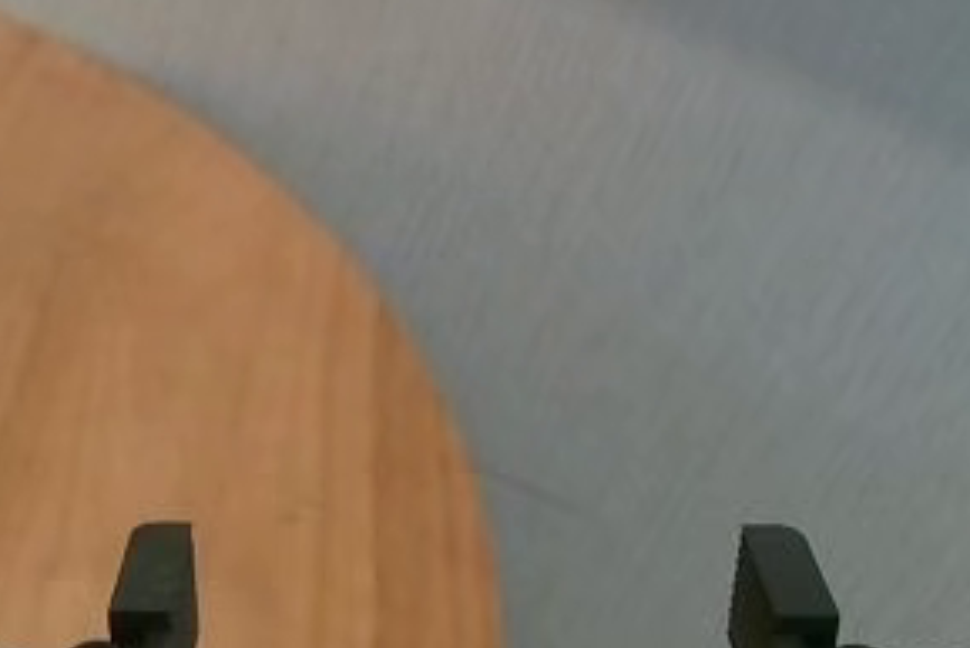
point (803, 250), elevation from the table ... 5 centimetres
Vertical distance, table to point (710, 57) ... 11 centimetres
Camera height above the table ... 25 centimetres
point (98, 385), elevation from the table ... 0 centimetres
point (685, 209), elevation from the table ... 4 centimetres
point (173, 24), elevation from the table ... 3 centimetres
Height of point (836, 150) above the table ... 9 centimetres
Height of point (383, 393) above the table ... 0 centimetres
